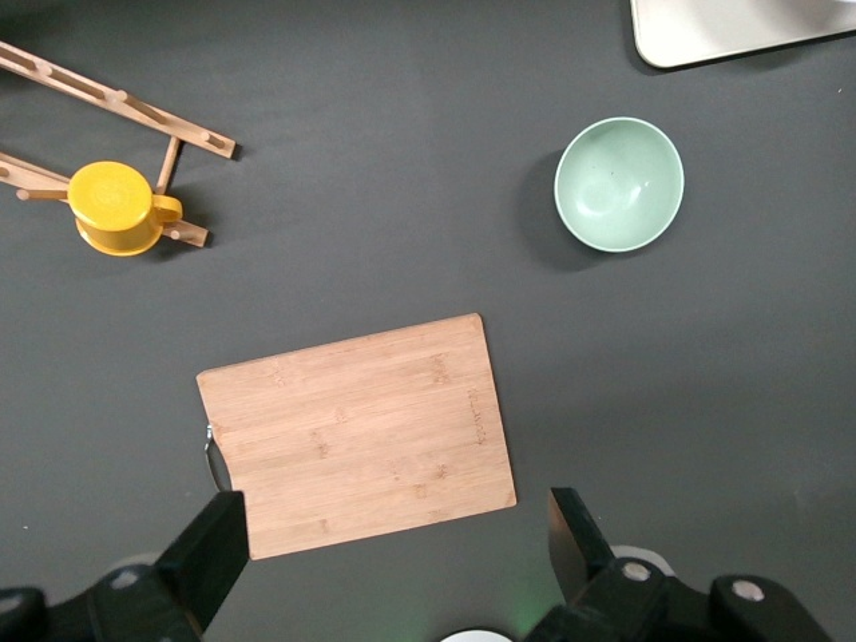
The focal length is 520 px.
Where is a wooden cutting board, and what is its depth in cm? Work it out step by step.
Position in the image: (367, 435)
Edges: (228, 466), (497, 409)
Apparent size = sqrt((497 - 228)^2 + (466 - 409)^2) = 275 px
Real size: about 32.4 cm
Depth = focal length * real size / apparent size = 520 * 32.4 / 275 = 61.3 cm
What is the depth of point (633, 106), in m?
0.56
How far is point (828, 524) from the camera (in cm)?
65.3
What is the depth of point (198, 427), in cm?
60.9
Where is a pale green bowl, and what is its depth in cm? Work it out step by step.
Position in the image: (619, 174)
Edges: (572, 232), (666, 137)
Apparent size = sqrt((666 - 572)^2 + (232 - 137)^2) = 134 px
Real size: about 13.2 cm
Depth = focal length * real size / apparent size = 520 * 13.2 / 134 = 51.2 cm
